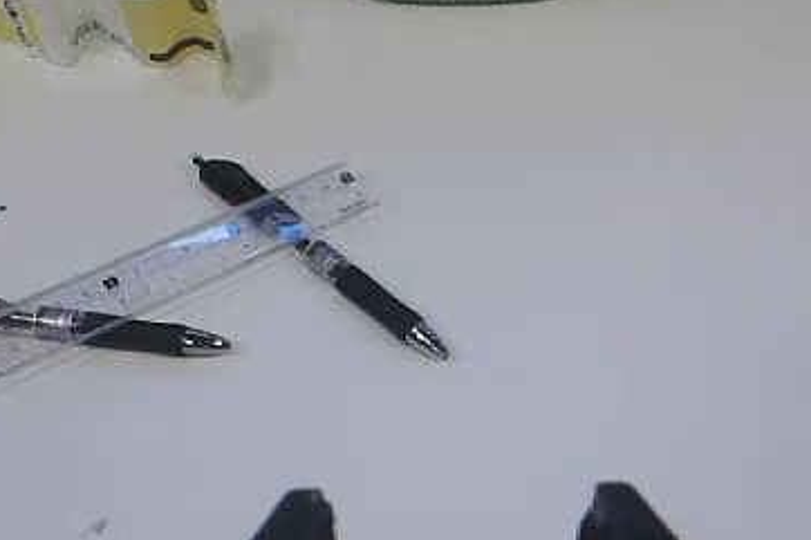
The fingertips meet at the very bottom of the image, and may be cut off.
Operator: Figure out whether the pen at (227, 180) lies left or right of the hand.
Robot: Left
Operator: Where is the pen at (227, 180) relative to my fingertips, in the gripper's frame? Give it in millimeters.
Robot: Left: 84 mm; down: 70 mm; forward: 326 mm
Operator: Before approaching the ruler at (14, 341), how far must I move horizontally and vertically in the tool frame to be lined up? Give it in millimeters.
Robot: Left: 151 mm; down: 107 mm
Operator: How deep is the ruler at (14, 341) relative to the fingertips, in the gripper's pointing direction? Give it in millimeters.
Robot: ~256 mm
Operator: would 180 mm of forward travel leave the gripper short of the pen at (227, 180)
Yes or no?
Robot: Yes
